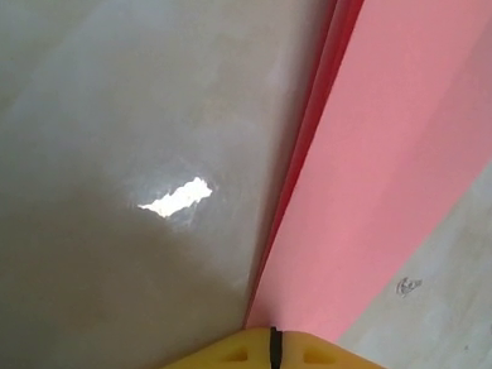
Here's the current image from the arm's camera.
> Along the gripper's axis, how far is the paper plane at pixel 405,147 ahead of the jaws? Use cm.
2.8
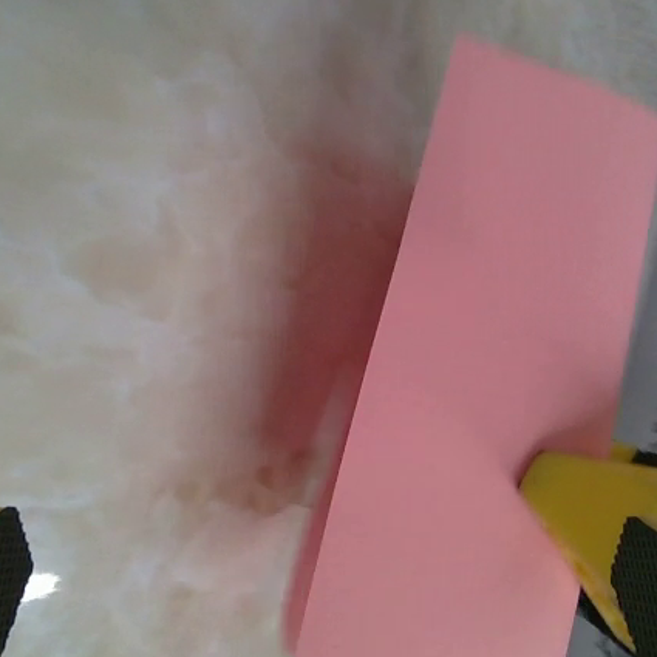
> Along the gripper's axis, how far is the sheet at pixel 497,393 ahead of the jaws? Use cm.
7.8
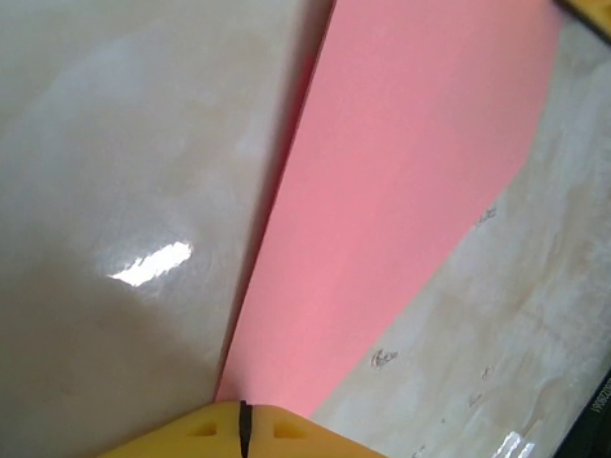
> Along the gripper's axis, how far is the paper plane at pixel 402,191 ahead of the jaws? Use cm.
3.7
